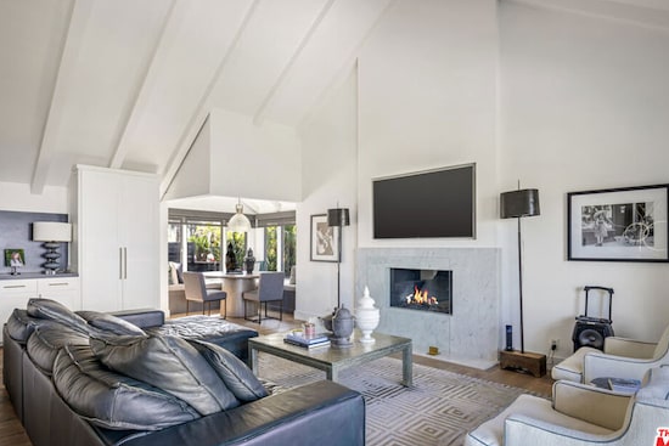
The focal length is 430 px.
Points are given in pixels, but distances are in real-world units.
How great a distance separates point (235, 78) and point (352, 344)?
12.9 ft

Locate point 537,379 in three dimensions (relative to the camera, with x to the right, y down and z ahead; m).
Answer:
(1.90, 1.47, 4.16)

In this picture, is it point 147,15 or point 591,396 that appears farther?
point 147,15

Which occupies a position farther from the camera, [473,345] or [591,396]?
[473,345]

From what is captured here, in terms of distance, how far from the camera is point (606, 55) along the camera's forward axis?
410 centimetres

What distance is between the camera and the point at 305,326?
12.5ft

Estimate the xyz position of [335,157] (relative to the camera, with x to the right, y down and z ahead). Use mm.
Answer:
(4, -1011, 6584)

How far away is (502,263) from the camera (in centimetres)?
478

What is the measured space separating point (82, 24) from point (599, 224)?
5416 mm

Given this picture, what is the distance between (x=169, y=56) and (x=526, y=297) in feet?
16.0

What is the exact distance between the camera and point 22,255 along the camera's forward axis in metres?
5.96

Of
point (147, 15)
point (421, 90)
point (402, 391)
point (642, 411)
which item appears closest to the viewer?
point (642, 411)

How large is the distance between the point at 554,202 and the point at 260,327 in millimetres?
4315

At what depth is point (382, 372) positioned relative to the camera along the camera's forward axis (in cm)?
432

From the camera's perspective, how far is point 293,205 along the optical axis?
27.2ft

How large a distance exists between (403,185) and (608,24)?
2641mm

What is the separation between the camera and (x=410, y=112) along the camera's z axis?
549 cm

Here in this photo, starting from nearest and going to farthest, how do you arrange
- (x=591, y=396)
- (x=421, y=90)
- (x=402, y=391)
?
(x=591, y=396) → (x=402, y=391) → (x=421, y=90)

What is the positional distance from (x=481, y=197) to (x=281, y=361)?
2.83m

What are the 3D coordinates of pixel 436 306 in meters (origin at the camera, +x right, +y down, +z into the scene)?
(1.25, 1.03, 5.39)

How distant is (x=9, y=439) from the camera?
2841mm

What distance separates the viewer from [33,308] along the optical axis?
10.0 ft

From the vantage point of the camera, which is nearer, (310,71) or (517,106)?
(517,106)
